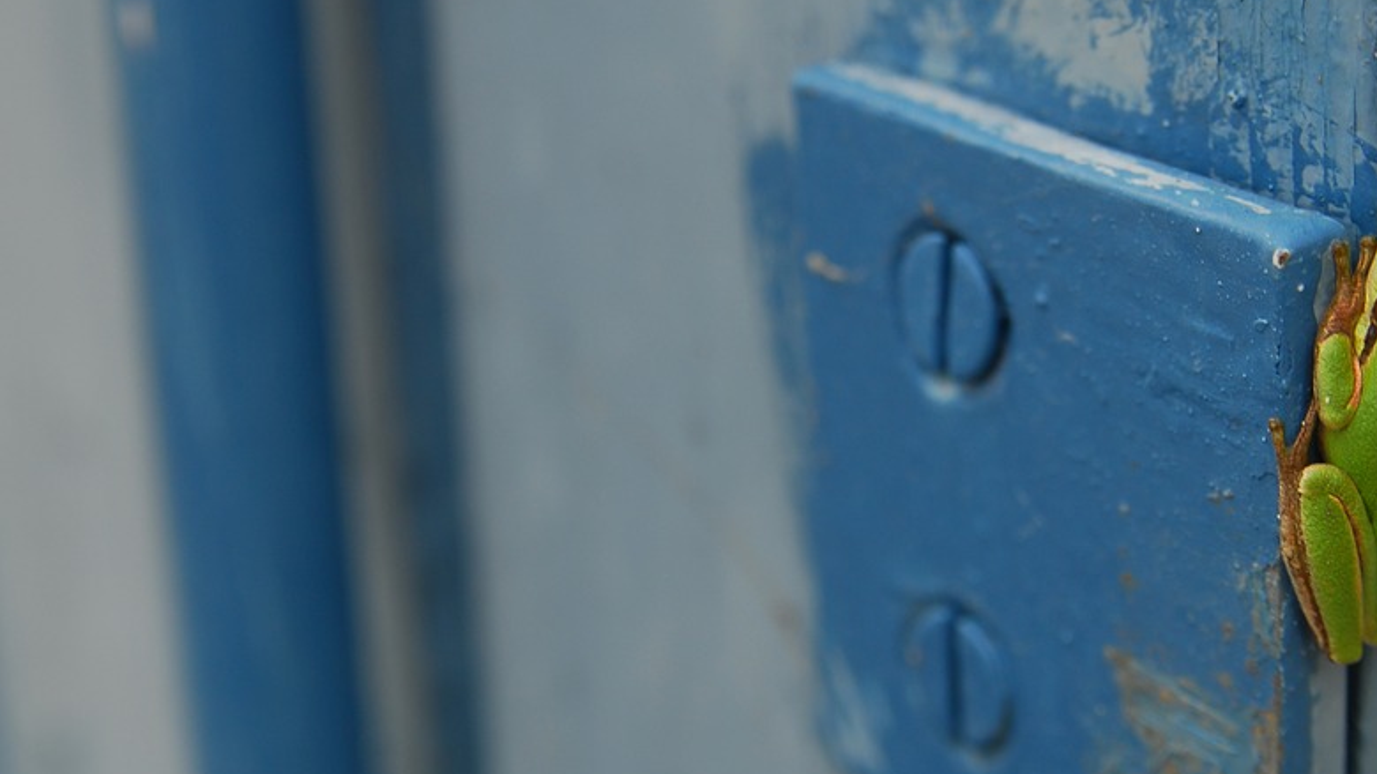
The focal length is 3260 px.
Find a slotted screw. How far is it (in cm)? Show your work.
Pixel: (950, 308)
Endpoints: (927, 227), (973, 382)
Span in pixels = √((973 - 927)² + (382 - 227)²) = 162 px
Real span ≈ 1.4 cm
Distance from the camera = focal length × real span / span in pixels = 3260 × 1.4 / 162 = 28.2 cm
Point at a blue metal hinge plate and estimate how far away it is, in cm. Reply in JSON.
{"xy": [1068, 513], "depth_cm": 28.0}
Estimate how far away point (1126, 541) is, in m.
0.274
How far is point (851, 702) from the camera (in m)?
0.316
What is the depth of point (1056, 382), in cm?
27.7
